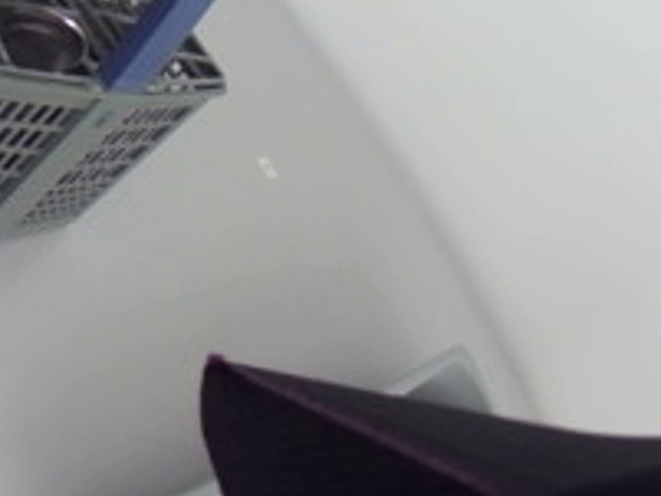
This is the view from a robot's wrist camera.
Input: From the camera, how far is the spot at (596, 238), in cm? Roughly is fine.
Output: Approximately 76 centimeters.
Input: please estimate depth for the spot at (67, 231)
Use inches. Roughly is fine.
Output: Approximately 15 inches.
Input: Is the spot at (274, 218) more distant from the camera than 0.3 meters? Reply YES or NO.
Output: YES.
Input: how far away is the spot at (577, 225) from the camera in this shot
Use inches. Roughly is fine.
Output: Approximately 30 inches.
